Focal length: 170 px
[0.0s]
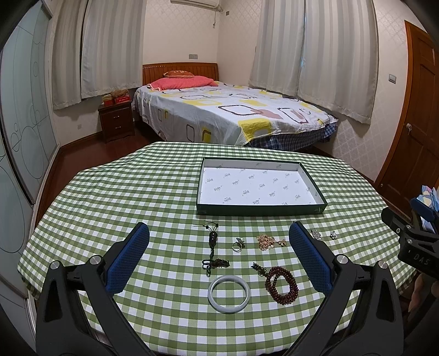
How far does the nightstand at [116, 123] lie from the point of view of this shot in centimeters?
Its depth is about 181 centimeters.
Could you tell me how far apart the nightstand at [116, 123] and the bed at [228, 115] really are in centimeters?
172 centimeters or so.
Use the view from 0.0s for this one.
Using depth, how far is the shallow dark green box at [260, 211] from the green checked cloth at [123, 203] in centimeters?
~34 centimeters
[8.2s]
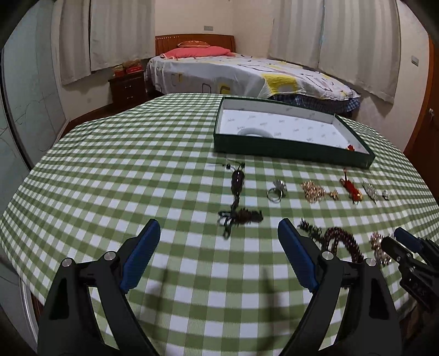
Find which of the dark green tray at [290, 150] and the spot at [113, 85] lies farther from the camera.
I think the spot at [113, 85].
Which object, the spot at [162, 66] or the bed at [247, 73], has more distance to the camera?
Probably the spot at [162, 66].
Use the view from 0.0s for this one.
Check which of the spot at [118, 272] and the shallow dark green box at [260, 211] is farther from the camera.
The shallow dark green box at [260, 211], I'd say.
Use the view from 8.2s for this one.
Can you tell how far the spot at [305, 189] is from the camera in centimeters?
Estimated at 21 centimeters.
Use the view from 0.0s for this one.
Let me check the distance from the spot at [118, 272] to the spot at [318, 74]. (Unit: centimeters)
They're about 205 centimeters apart.
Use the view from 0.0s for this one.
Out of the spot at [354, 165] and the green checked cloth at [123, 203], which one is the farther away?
The spot at [354, 165] lies farther out.
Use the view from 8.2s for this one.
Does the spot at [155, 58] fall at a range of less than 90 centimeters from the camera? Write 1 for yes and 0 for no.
0
